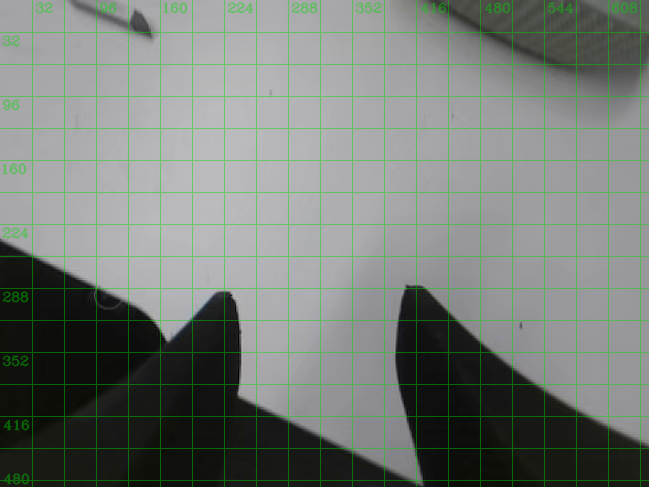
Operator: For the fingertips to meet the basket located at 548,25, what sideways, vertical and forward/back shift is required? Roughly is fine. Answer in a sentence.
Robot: To land the fingertips on the basket located at 548,25, translate the gripper 141 mm to the right, 58 mm up and 222 mm forward.
